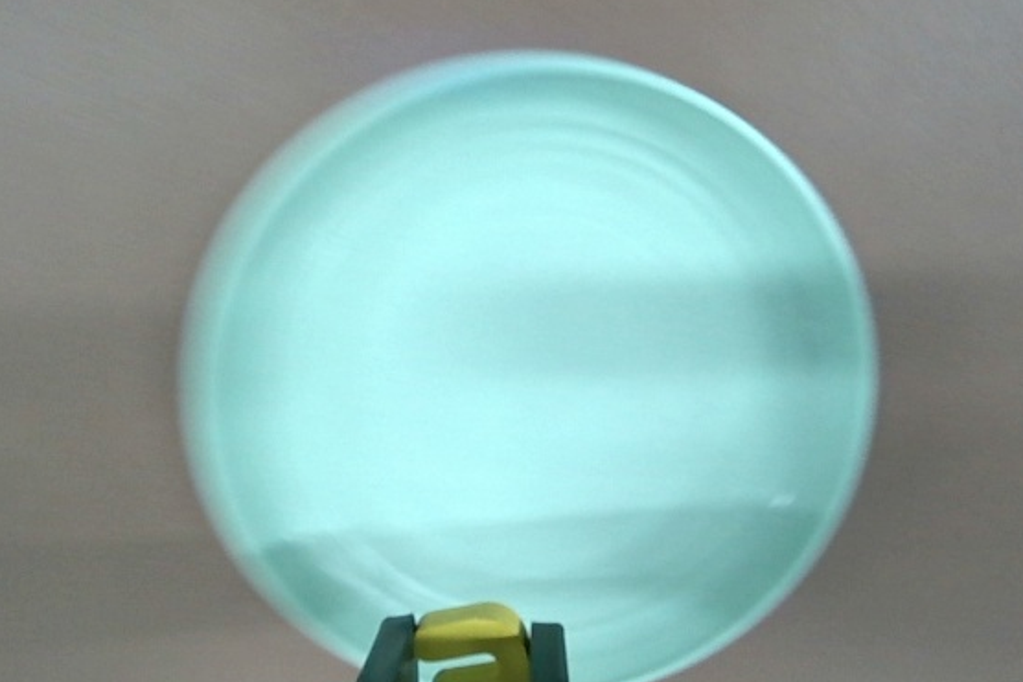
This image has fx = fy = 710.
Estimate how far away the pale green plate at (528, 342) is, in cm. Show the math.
Actual size ~ 21.0 cm
Edges: (186, 326), (873, 406)
Apparent size = sqrt((873 - 186)**2 + (406 - 326)**2) = 692 px
Distance from the camera = focal length * actual size / apparent size = 710 * 21.0 / 692 = 21.5 cm
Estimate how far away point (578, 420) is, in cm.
23.1
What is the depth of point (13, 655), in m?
0.252
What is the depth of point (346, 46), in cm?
19.8
